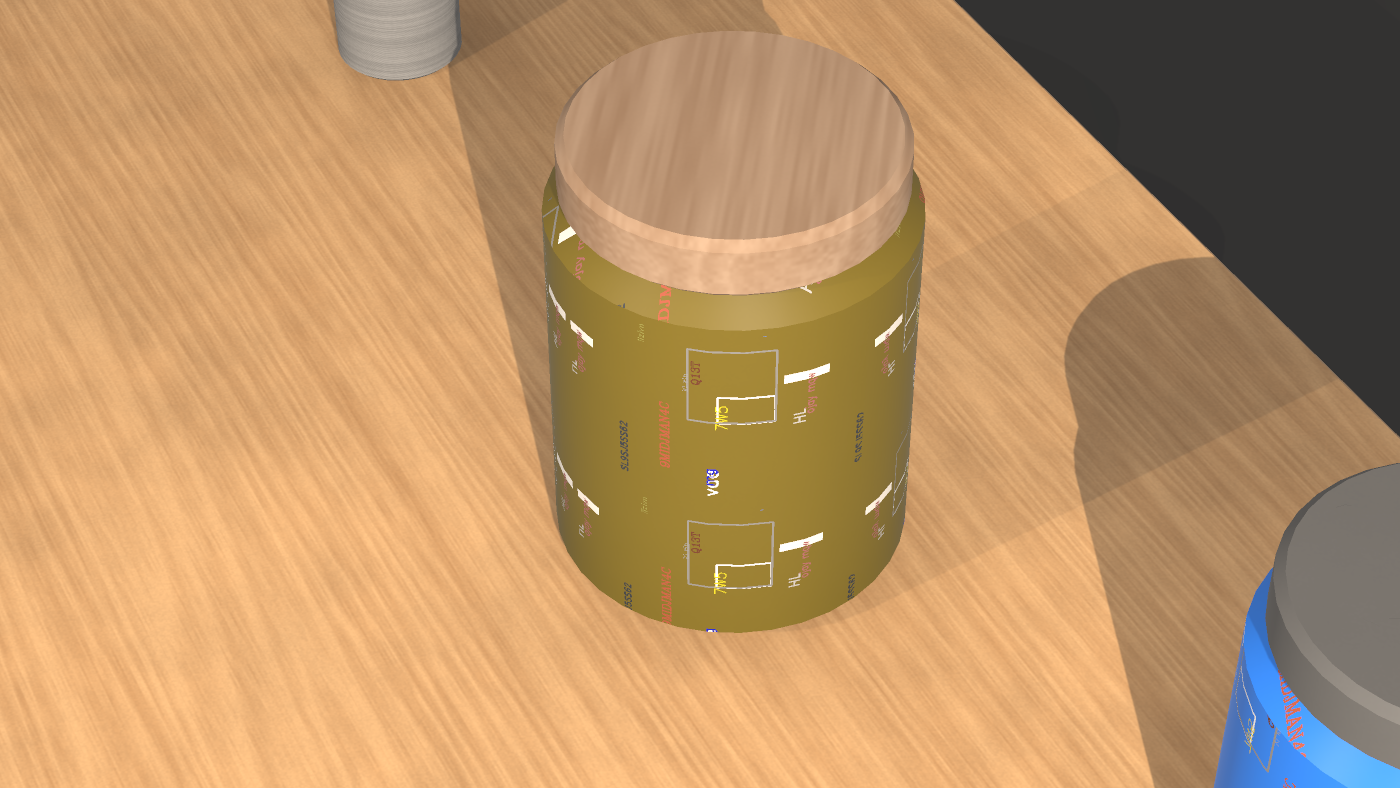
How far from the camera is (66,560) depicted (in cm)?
67.4

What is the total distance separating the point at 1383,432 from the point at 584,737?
8.66 inches

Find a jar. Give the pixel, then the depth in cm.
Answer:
[732,328], 58.6 cm

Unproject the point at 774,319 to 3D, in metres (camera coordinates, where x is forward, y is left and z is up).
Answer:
(0.587, -0.015, 0.015)

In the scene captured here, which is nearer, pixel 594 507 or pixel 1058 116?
pixel 594 507

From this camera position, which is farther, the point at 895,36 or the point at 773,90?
the point at 895,36

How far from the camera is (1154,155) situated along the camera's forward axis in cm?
121.9

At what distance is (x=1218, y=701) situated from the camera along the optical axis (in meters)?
0.642

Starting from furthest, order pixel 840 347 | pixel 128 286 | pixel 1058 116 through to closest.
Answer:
pixel 1058 116, pixel 128 286, pixel 840 347

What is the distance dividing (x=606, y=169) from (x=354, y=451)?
0.141 m

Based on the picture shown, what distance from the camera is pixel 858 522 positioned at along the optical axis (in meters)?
0.641

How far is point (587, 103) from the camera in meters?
0.611

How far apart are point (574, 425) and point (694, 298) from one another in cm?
5.8

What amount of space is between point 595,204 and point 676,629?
4.68 inches

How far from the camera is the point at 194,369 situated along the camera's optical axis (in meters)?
0.724

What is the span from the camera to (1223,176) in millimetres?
1174

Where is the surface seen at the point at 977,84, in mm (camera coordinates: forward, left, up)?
(813, -80, 89)

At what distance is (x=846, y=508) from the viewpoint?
0.634m
